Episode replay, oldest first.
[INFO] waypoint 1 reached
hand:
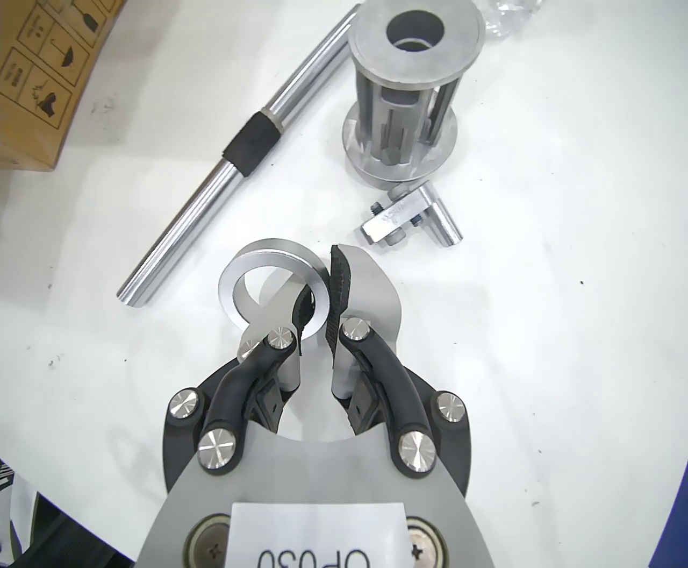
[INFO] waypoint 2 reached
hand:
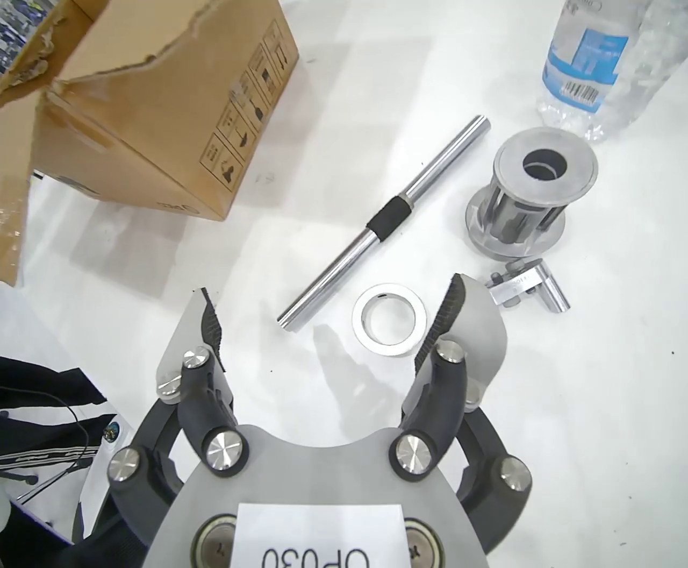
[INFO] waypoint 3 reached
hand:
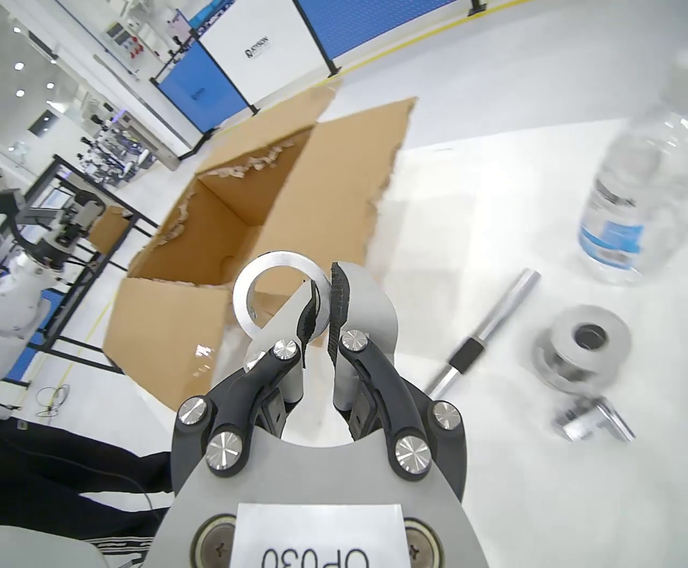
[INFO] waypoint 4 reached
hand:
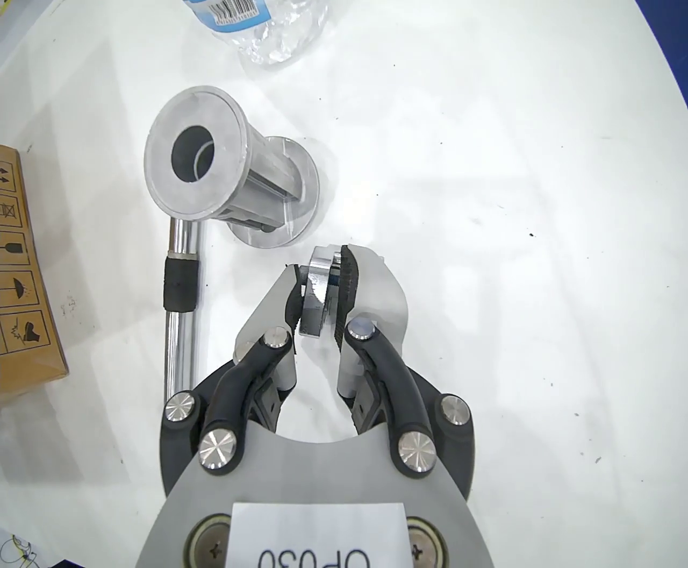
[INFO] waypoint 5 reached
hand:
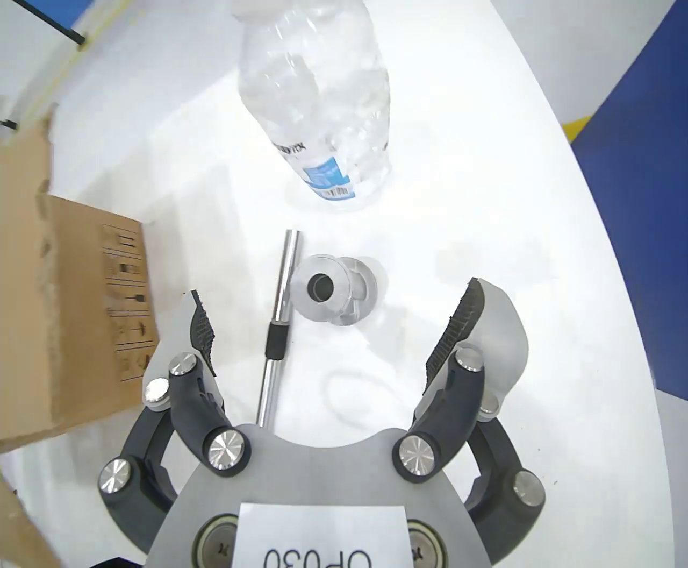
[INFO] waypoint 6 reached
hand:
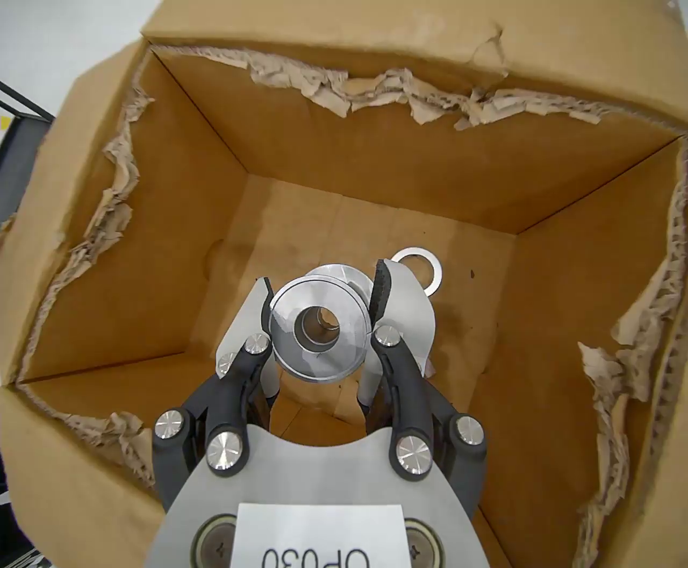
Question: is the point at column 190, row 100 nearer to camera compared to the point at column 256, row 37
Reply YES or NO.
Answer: NO

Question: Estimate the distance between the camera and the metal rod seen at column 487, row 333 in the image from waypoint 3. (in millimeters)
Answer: 239mm

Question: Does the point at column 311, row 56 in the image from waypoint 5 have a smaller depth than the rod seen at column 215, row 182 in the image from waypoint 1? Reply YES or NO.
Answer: YES

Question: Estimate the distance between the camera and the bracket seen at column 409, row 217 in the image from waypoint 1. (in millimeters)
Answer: 115mm

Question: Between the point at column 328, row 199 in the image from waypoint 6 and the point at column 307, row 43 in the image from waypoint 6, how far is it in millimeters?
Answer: 161mm

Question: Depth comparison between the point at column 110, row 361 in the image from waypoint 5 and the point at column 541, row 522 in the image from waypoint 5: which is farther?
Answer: the point at column 110, row 361 in the image from waypoint 5

